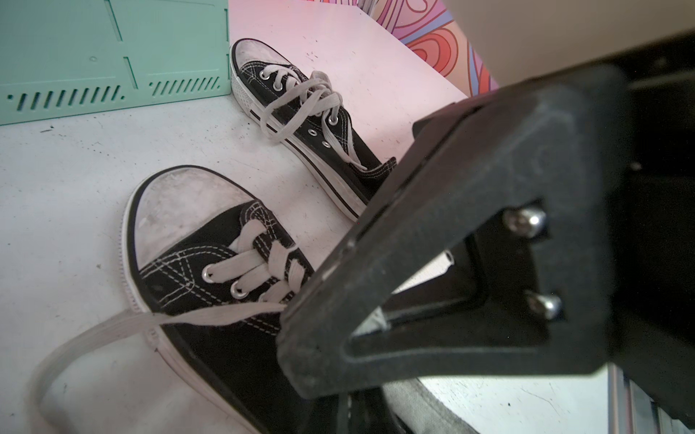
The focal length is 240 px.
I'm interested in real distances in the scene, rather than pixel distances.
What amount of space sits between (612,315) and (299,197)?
0.20m

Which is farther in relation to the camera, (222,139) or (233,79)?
(233,79)

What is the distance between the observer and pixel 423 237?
0.168 feet

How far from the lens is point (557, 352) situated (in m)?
0.06

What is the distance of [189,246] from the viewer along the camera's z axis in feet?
0.44

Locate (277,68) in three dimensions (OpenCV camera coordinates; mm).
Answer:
(-72, -136, 245)

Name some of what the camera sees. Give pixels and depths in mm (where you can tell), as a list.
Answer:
- flat white lace strand (113, 323)
- mint-green plastic file organiser (93, 56): 174 mm

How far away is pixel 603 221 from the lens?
0.05 metres

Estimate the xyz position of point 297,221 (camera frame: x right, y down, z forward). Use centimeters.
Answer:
(-4.3, 0.7, 20.8)

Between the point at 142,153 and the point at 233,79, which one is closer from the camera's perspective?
the point at 142,153

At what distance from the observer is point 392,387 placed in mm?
126

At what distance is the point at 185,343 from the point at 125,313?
1.92 inches

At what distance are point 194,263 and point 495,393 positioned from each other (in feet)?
0.76

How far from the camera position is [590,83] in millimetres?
43

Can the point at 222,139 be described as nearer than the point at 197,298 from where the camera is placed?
No

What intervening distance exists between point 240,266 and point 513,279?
0.406 feet

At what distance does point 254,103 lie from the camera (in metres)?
0.24

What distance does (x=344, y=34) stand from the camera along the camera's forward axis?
481 mm
